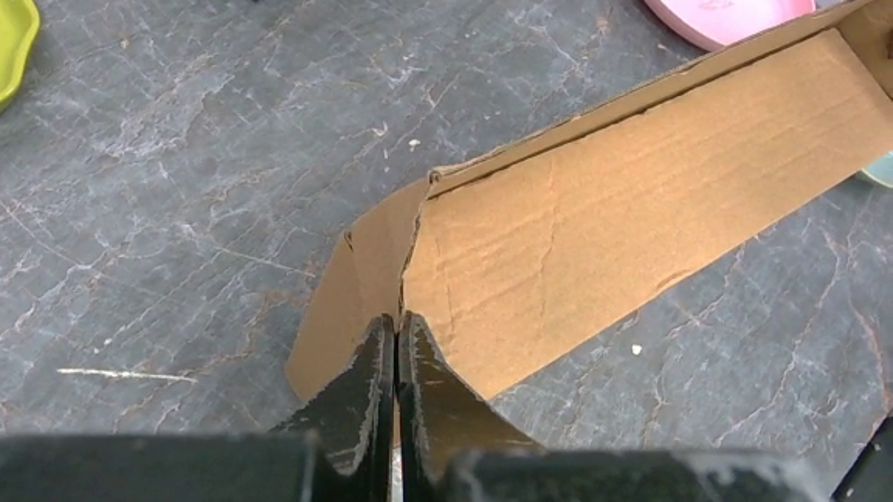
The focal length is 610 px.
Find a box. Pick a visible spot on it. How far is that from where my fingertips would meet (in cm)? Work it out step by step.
Where the fingertips would meet: at (398, 329), depth ~ 14.9 cm
Box: at (512, 244), depth ~ 18.6 cm
Ahead = object depth - fingertip depth = 18.6 - 14.9 = 3.7 cm
Right of the fingertips ~ 3.4 cm
Down from the fingertips ~ -2.1 cm
Distance = sqrt(ahead**2 + right**2 + down**2) = sqrt(3.7**2 + 3.4**2 + (-2.1)**2) = 5.4 cm
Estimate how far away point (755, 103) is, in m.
0.239
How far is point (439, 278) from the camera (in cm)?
17.6
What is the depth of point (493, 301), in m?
0.177
